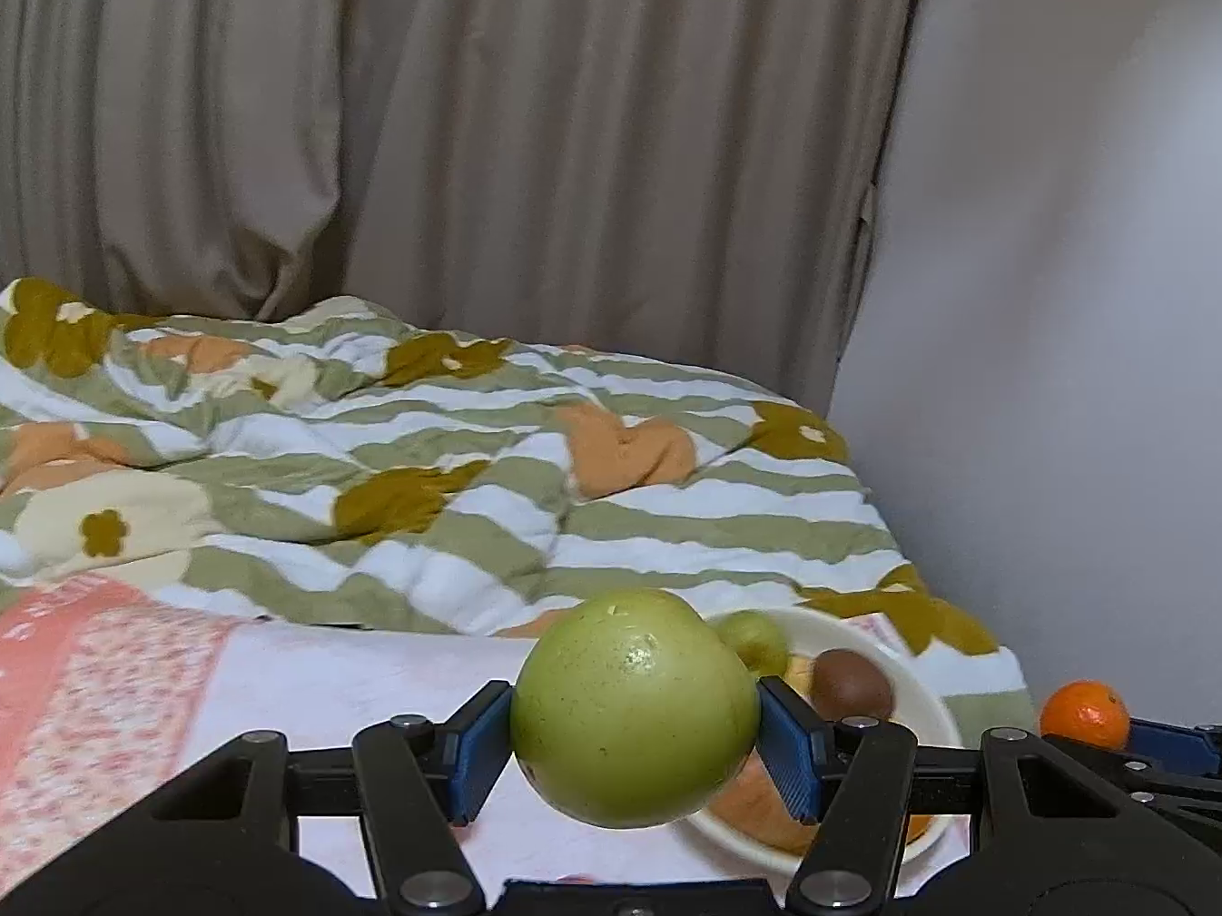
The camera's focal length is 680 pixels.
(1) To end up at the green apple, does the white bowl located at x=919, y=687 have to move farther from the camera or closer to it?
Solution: Closer
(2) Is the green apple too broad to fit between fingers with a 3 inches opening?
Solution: No
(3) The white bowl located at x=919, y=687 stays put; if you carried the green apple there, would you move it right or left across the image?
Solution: Right
